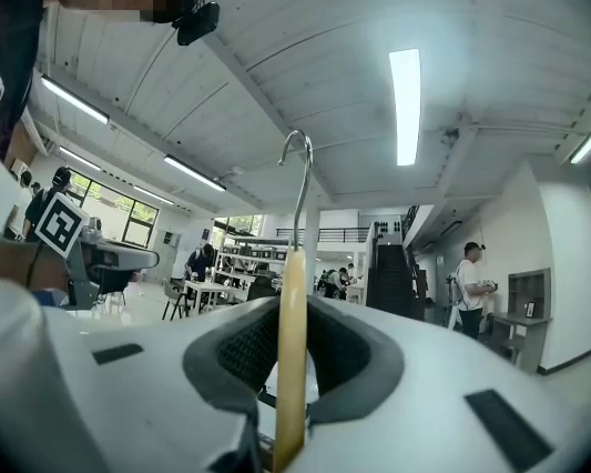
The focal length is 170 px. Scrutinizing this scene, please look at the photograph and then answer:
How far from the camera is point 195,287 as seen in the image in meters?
2.565

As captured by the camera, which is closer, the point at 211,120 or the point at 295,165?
the point at 211,120

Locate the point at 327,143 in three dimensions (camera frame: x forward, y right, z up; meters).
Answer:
(1.765, 0.382, 1.086)

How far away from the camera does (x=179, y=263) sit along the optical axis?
17.099 feet

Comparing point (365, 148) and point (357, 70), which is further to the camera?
point (365, 148)

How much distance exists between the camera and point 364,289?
414.6 centimetres

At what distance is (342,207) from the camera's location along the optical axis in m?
3.138

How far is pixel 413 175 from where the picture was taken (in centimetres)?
215.8

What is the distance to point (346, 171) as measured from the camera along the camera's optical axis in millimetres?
2383

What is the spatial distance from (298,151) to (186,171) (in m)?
1.774

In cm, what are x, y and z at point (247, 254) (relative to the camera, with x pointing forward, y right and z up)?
(343.5, -99.2, -39.2)

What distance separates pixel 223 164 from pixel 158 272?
179.28 inches

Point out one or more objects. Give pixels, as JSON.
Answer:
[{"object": "metal hook", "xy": [305, 181]}]

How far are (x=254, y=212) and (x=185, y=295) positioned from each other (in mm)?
2626

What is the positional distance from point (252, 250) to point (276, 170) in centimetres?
168.8

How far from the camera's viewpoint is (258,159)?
7.738 feet

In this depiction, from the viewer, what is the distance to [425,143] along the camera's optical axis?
59.44 inches
